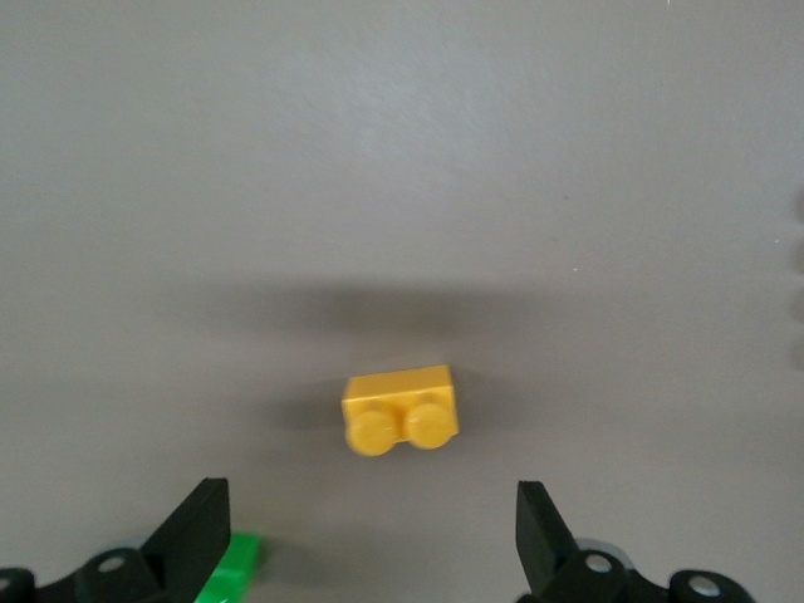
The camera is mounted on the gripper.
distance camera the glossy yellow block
27.2 centimetres.
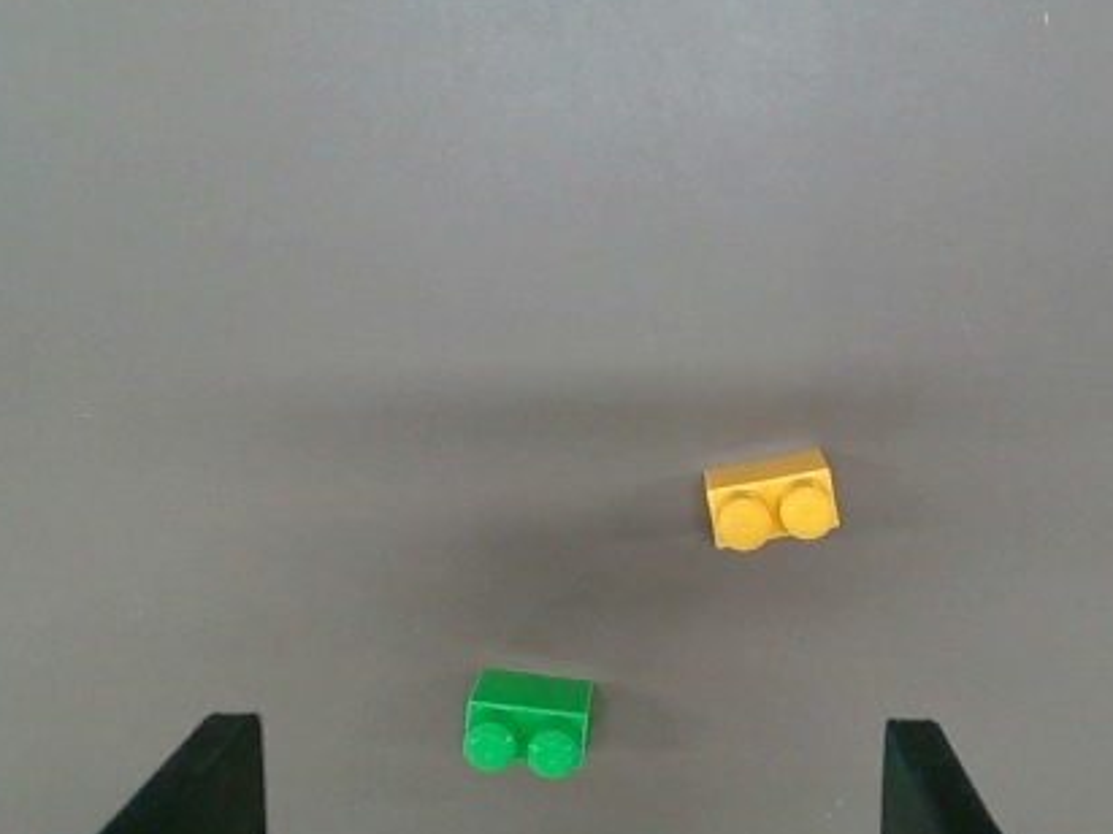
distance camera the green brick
53.9 centimetres.
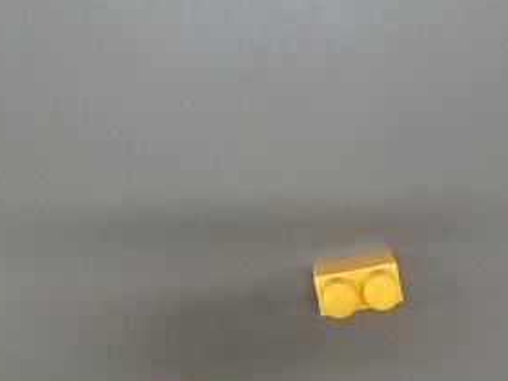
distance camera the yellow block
51.2 centimetres.
